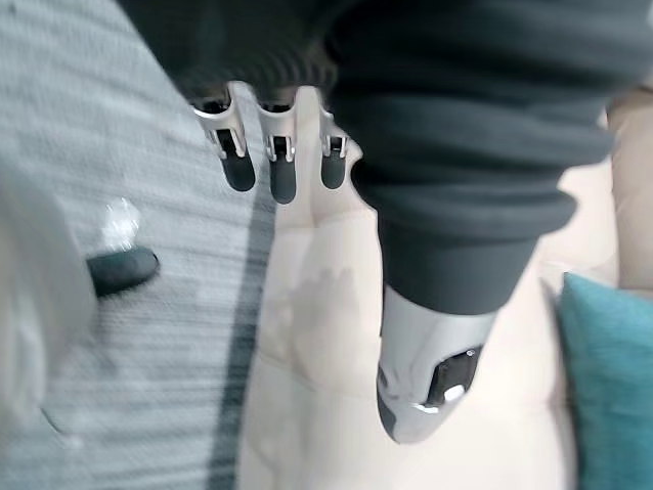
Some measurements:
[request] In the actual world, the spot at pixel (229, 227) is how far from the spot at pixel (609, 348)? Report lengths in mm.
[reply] Close to 627 millimeters.
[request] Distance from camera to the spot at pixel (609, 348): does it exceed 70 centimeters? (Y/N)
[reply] N
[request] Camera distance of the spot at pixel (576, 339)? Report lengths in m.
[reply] That's 0.384 meters.
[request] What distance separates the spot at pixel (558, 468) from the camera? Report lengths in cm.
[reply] The camera is 36.1 centimeters from the spot at pixel (558, 468).
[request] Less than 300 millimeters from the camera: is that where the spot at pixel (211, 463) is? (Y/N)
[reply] N
